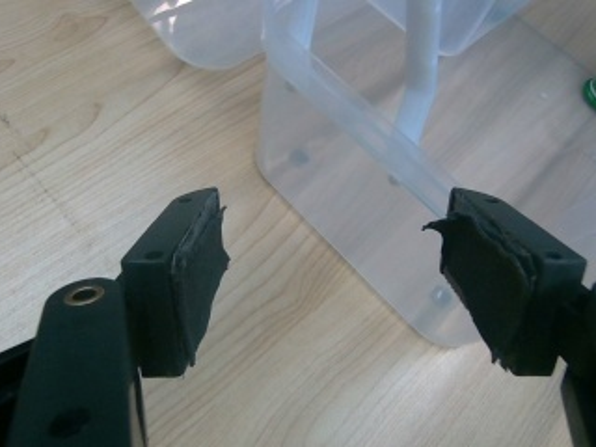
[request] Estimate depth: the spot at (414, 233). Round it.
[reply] 0.18 metres.
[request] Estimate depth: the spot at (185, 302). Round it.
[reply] 0.08 metres.
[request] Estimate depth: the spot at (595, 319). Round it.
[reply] 0.07 metres.
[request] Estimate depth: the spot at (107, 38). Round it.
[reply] 0.27 metres.
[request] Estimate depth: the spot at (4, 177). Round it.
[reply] 0.22 metres.
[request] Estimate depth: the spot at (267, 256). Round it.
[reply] 0.23 metres.
